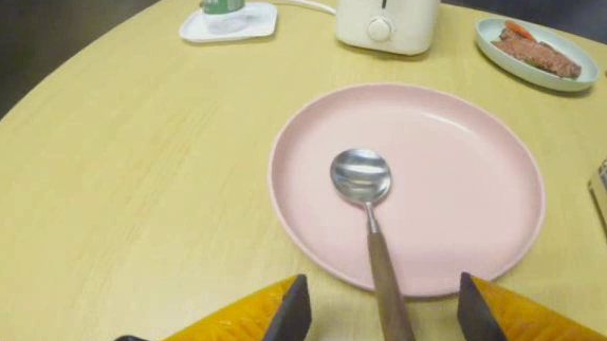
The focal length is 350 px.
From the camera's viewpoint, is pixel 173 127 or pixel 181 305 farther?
pixel 173 127

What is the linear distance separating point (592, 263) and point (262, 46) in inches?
17.78

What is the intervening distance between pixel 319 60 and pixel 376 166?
0.675 ft

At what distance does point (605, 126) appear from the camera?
310 mm

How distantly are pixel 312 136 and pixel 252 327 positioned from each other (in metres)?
0.20

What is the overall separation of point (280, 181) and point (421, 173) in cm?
11.1

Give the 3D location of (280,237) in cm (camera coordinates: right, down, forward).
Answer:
(-1.7, 5.3, 23.7)

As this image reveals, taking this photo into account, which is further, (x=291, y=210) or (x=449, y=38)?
(x=449, y=38)

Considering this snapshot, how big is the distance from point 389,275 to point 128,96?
1.134ft

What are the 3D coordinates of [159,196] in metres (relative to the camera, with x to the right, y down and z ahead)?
(-0.118, 0.025, 0.263)

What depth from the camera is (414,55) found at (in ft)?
1.34

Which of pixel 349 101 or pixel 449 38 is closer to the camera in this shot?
pixel 349 101

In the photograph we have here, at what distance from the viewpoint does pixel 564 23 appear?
56.8 centimetres

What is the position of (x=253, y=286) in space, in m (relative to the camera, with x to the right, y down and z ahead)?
(-0.036, 0.085, 0.212)

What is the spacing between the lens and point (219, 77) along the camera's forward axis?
37.5 centimetres

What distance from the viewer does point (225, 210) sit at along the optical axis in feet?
0.83

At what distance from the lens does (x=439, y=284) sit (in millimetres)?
196

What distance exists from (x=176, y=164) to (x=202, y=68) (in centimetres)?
16.7

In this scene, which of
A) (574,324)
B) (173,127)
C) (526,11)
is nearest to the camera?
(574,324)

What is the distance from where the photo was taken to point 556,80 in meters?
0.34

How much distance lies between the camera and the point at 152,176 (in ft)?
0.91

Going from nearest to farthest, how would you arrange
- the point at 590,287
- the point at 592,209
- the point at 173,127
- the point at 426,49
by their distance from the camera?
the point at 590,287 → the point at 592,209 → the point at 173,127 → the point at 426,49

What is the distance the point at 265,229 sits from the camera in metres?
0.24
